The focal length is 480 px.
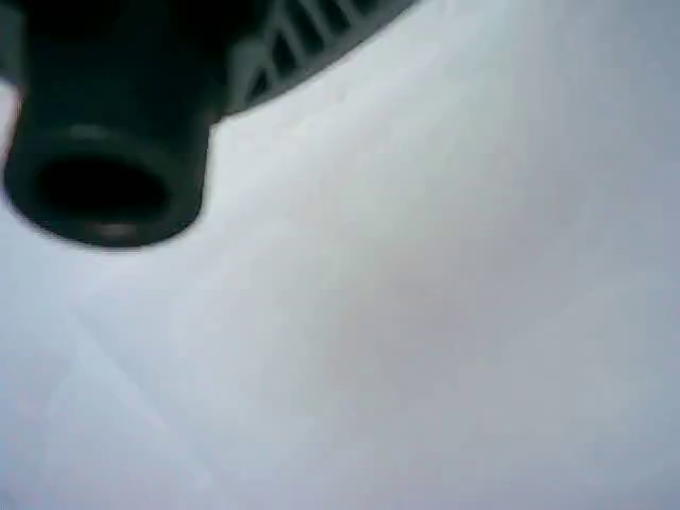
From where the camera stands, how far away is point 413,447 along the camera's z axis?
287 millimetres

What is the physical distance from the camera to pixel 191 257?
0.288 meters

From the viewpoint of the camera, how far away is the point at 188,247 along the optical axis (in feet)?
0.944

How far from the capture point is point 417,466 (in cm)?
28.4

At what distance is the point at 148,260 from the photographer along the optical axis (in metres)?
0.282

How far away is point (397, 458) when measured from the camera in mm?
282

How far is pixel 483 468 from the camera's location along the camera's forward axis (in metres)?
0.293

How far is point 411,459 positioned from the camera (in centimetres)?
28.4

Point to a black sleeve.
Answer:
(107,159)
